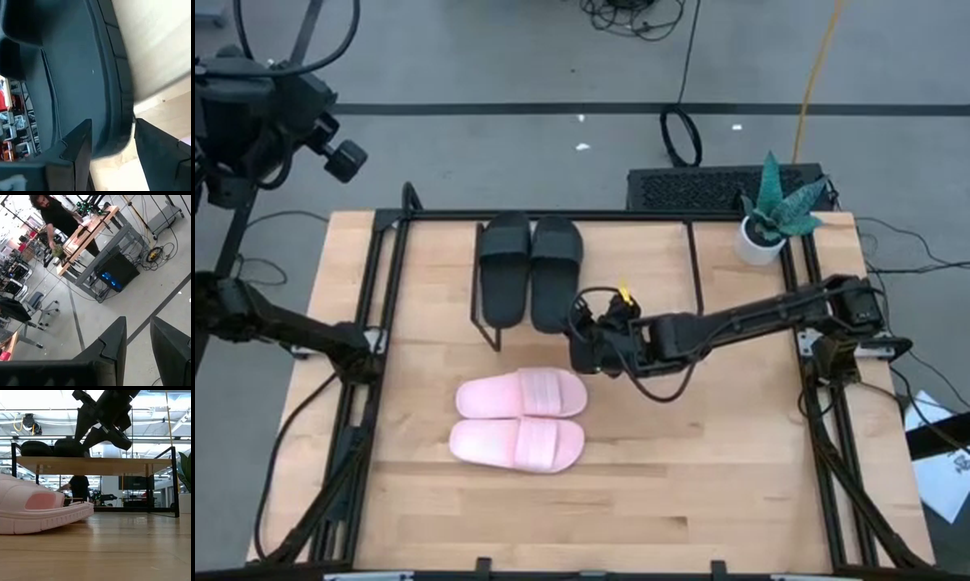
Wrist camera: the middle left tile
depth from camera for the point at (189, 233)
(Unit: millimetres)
2157 millimetres
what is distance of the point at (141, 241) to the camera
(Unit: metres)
2.593 metres
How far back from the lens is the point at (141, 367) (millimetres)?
1641 millimetres
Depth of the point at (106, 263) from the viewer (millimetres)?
2381 millimetres
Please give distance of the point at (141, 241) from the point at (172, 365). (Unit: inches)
107.5 inches
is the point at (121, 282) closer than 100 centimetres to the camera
No
